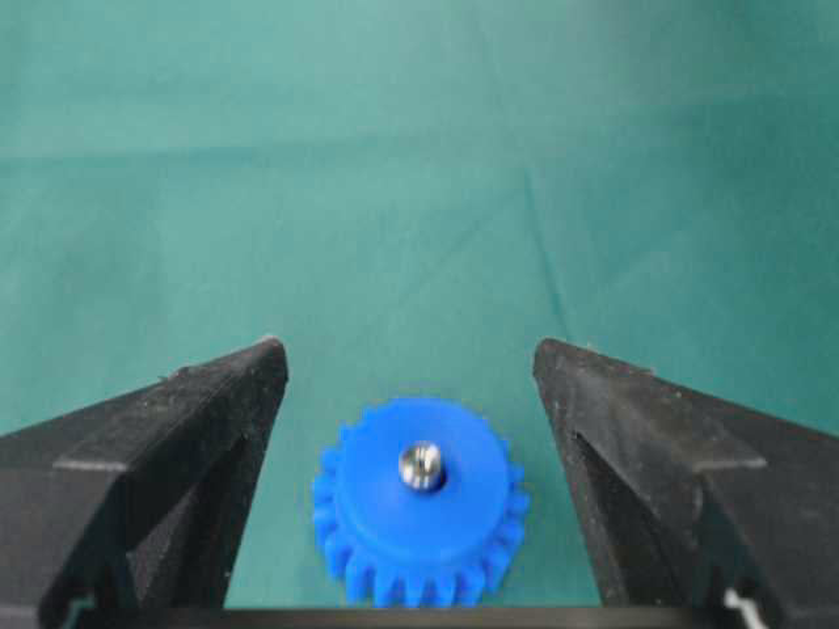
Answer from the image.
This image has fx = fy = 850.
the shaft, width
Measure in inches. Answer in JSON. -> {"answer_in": 0.5}
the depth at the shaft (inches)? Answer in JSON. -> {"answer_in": 9.3}
